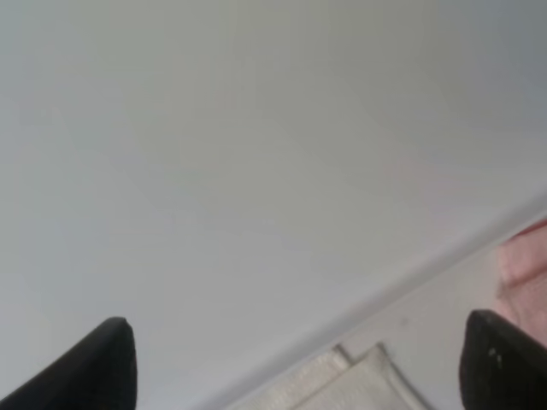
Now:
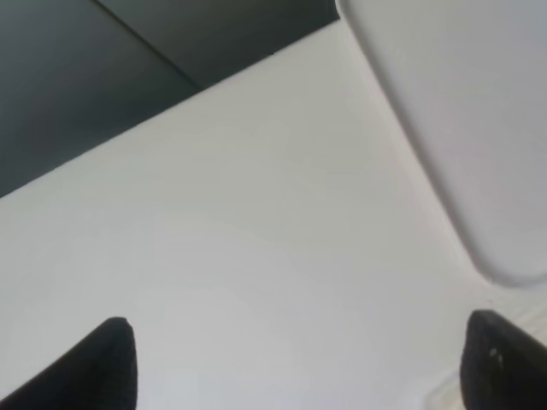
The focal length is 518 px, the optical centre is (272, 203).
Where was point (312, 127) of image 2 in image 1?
out of view
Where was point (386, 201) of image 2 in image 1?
out of view
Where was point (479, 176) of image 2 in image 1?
out of view
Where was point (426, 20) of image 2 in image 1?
out of view
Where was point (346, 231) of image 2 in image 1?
out of view
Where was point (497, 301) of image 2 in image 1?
out of view
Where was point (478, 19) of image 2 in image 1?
out of view
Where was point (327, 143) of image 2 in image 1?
out of view
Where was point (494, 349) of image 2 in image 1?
on the gripper
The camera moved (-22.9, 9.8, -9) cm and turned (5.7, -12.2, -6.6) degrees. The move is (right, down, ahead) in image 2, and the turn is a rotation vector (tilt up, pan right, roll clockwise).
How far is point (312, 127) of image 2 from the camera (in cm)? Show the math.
Same point in image 1: out of view, so can't triangulate
Depth ≈ 38.2 cm
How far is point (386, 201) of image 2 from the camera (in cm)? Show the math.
Same point in image 1: out of view, so can't triangulate
Depth ≈ 37.0 cm
